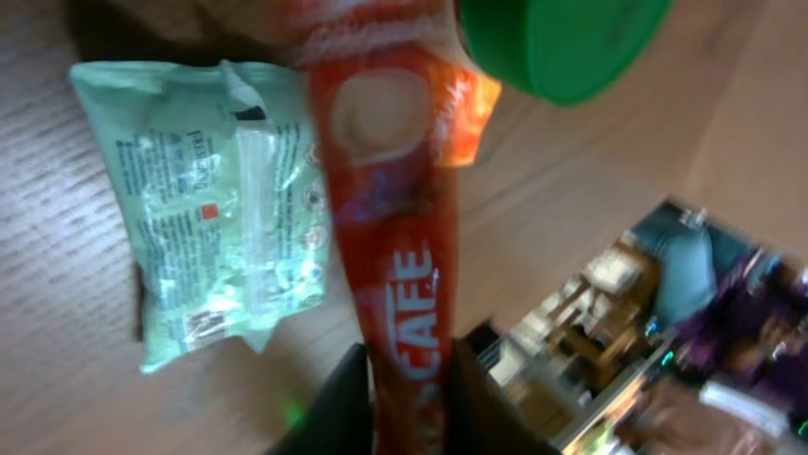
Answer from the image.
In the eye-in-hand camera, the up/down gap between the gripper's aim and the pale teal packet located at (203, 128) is five centimetres up.
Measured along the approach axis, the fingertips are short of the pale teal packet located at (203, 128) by five centimetres.
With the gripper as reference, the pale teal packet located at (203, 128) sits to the left.
